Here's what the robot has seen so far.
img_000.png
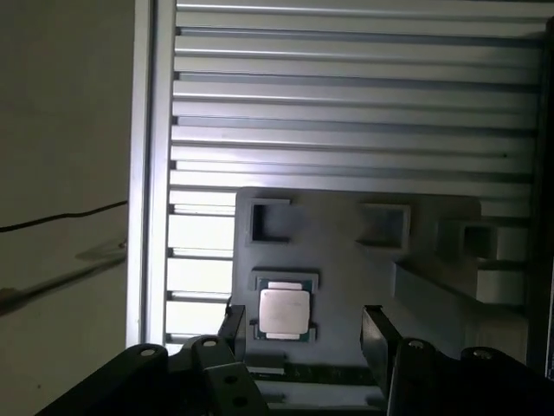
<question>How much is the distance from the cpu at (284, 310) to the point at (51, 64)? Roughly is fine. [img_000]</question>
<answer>1.25 meters</answer>
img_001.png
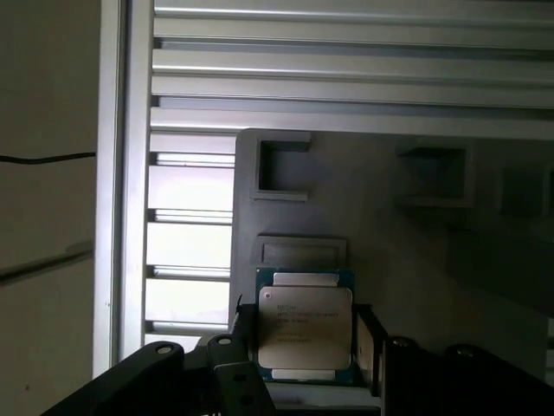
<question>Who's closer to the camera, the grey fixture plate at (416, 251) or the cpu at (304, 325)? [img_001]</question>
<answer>the cpu</answer>
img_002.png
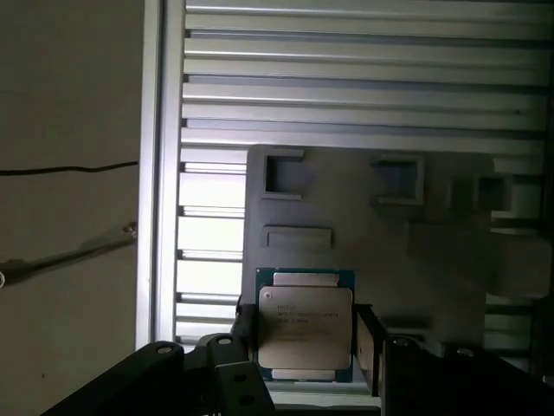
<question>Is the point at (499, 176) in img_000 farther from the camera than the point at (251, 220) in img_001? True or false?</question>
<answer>true</answer>
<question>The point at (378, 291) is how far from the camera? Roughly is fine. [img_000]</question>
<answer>0.30 meters</answer>
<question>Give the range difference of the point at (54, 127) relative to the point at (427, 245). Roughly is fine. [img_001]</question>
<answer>0.82 meters</answer>
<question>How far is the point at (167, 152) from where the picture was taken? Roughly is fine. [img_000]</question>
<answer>0.31 meters</answer>
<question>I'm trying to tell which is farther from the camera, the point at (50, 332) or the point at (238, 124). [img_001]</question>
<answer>the point at (50, 332)</answer>
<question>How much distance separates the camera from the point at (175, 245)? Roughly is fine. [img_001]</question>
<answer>0.24 meters</answer>
